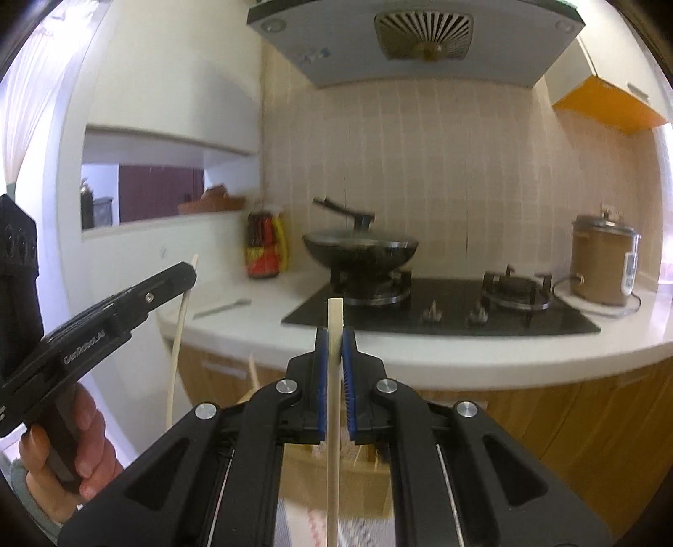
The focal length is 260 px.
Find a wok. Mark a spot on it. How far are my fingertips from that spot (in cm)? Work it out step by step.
Where the fingertips would meet: pixel (337, 345), depth ≈ 12.9 cm
Wok: pixel (361, 251), depth ≈ 54.2 cm
Ahead = object depth − fingertip depth = 54.2 − 12.9 = 41.3 cm
Right of the fingertips ≈ 5.3 cm
Down from the fingertips ≈ -8.3 cm
Total distance = √(ahead² + right² + down²) = √(41.3² + 5.3² + (-8.3)²) = 42.5 cm
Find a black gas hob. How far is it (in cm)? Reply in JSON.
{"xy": [428, 312], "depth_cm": 49.9}
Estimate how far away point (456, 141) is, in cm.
76.3
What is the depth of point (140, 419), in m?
0.453
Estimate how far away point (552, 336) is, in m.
0.362
